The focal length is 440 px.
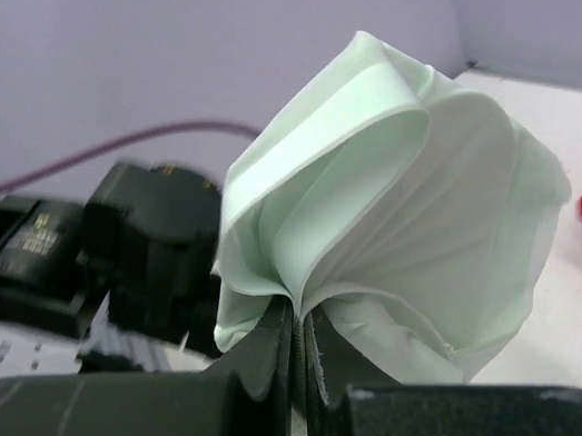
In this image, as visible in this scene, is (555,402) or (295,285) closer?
(555,402)

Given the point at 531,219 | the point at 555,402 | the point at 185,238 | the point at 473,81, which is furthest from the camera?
the point at 473,81

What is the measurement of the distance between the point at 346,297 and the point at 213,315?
148 millimetres

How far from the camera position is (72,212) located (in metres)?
0.285

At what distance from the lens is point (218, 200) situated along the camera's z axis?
24.5 cm

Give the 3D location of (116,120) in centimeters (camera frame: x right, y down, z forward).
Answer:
(-24.6, -13.6, 62.7)

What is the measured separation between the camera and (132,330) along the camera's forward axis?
0.881 ft

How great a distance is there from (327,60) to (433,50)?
226 mm

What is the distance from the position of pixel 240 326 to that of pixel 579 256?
446mm

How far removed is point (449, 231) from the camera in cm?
14.5

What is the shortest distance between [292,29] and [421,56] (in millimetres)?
267

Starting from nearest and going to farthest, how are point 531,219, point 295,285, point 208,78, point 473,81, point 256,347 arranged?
point 256,347, point 295,285, point 531,219, point 208,78, point 473,81

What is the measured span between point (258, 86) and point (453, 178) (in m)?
0.603

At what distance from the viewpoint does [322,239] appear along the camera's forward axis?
0.119m

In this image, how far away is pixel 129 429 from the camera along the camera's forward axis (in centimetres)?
3.1

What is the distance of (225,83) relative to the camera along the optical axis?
67.5 cm

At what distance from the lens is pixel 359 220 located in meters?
0.124

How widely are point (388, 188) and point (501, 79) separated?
77.2 centimetres

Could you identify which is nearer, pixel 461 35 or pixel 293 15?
pixel 293 15

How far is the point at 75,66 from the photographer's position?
0.581m

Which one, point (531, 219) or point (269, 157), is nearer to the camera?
point (269, 157)

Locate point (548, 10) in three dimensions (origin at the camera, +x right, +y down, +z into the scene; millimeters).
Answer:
(371, -299, 633)

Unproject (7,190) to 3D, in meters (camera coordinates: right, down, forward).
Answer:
(-0.382, -0.036, 0.595)
